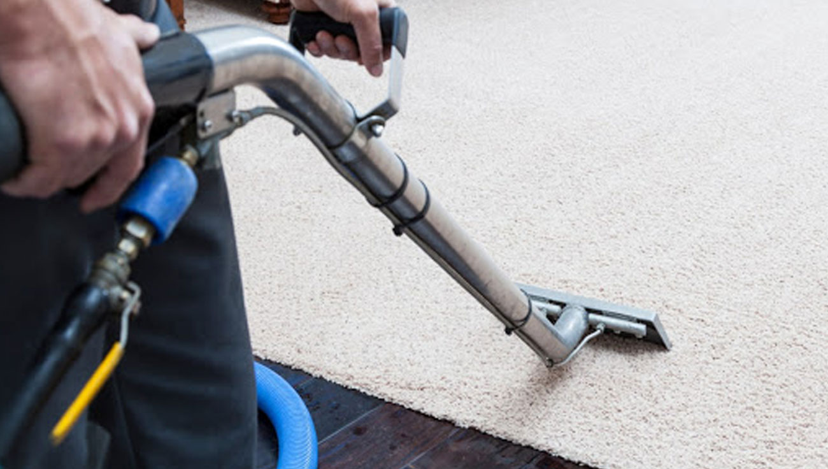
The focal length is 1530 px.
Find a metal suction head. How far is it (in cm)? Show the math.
Location: (602, 315)
Endpoints: (518, 285), (671, 343)
Apparent span = √((671 - 518)² + (343 - 285)²) = 164 px
Actual span ≈ 25.6 cm
Distance = focal length · actual span / apparent span = 1530 · 25.6 / 164 = 238.8 cm
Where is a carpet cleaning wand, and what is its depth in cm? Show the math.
Location: (443, 234)
Endpoints: (241, 32), (579, 350)
Apparent span = √((579 - 241)² + (350 - 32)²) = 464 px
Actual span ≈ 57.0 cm
Distance = focal length · actual span / apparent span = 1530 · 57.0 / 464 = 188.0 cm
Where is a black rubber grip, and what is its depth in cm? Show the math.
Location: (336, 28)
Endpoints: (290, 27), (407, 28)
Apparent span = √((407 - 290)² + (28 - 27)²) = 117 px
Actual span ≈ 13.0 cm
Distance = focal length · actual span / apparent span = 1530 · 13.0 / 117 = 170.0 cm
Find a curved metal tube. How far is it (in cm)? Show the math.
Location: (381, 179)
Endpoints: (209, 30), (566, 355)
Apparent span = √((566 - 209)² + (355 - 30)²) = 483 px
Actual span ≈ 52.2 cm
Distance = focal length · actual span / apparent span = 1530 · 52.2 / 483 = 165.4 cm
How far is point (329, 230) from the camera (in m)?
2.790
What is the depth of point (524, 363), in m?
2.362
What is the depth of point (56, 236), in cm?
144.0
